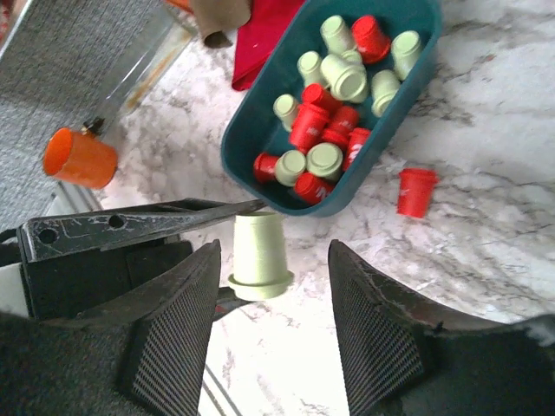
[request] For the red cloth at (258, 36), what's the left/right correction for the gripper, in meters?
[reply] Maybe 0.024 metres left.
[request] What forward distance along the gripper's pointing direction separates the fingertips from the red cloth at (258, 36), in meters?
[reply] Approximately 0.411 metres.
